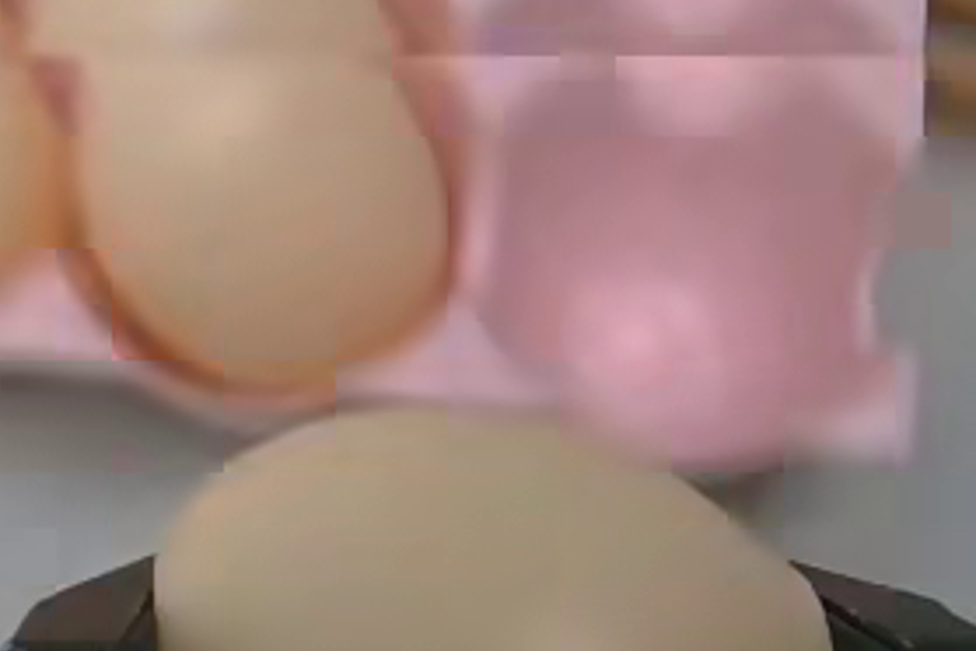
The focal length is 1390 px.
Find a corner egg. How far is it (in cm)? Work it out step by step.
Location: (260, 194)
Edges: (85, 225), (449, 225)
Size in the image = 449 - 85 = 364 px
Actual size ≈ 3.8 cm
Depth = focal length · actual size / size in the image = 1390 · 3.8 / 364 = 14.5 cm
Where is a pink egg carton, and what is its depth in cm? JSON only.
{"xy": [659, 1], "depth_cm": 17.3}
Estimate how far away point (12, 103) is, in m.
0.148
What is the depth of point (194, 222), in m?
0.136
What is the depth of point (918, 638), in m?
0.081
